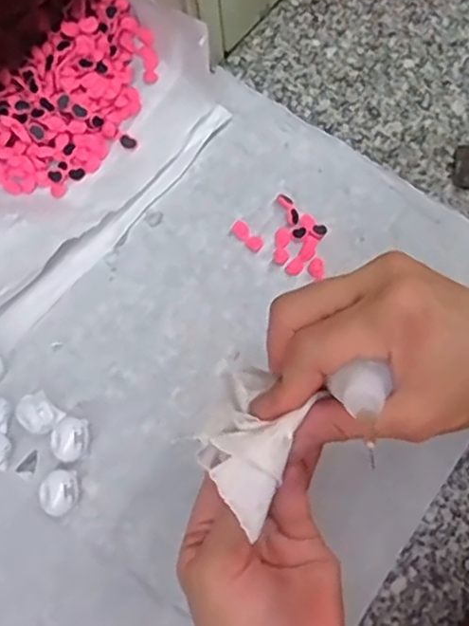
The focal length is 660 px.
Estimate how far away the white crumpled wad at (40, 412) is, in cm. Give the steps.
Edge pixels: (21, 398), (53, 428)
Actual size ~ 2.6 cm
Apparent size = sqrt((53 - 21)**2 + (428 - 398)**2) = 44 px
Depth = focal length * actual size / apparent size = 660 * 2.6 / 44 = 39.0 cm
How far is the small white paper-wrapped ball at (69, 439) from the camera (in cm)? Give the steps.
Edge pixels: (68, 414), (68, 463)
Actual size ~ 2.9 cm
Apparent size = 463 - 414 = 49 px
Depth = focal length * actual size / apparent size = 660 * 2.9 / 49 = 39.1 cm
